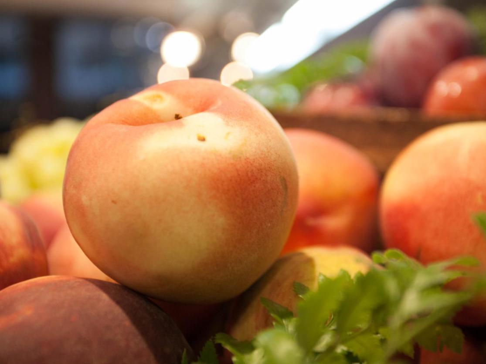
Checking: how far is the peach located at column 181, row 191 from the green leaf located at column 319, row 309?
About 6.9 centimeters.
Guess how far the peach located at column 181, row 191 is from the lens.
About 23.2 centimeters.
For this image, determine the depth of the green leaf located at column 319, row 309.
About 18.7 centimeters.
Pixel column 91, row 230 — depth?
About 23.8 centimeters.
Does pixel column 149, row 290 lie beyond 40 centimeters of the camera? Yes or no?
No.
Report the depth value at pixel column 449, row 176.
About 30.0 centimeters.
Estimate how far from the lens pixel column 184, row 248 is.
About 23.5 centimeters.
